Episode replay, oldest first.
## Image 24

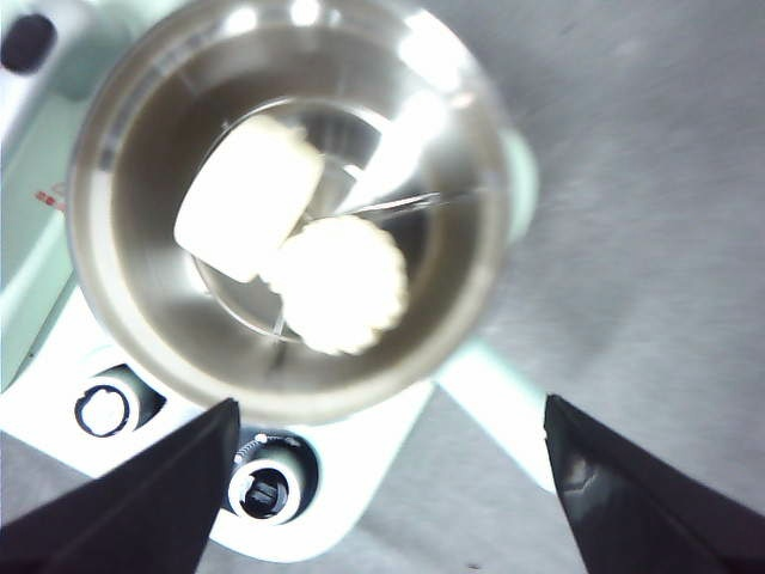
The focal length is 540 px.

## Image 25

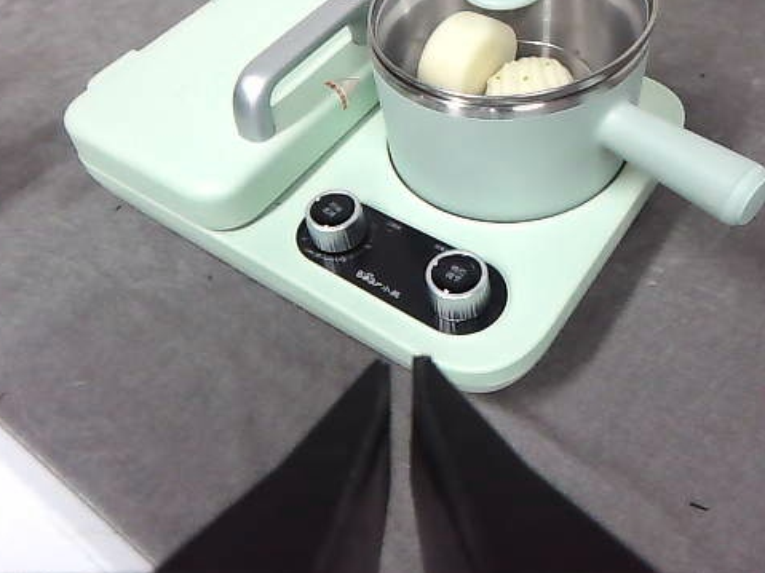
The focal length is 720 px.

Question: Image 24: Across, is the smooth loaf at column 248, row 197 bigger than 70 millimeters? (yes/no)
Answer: no

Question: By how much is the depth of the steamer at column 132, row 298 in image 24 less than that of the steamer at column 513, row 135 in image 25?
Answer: 172 millimeters

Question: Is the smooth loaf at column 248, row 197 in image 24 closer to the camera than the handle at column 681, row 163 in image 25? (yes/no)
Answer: yes

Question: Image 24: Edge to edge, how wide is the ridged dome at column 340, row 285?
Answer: approx. 54 millimeters

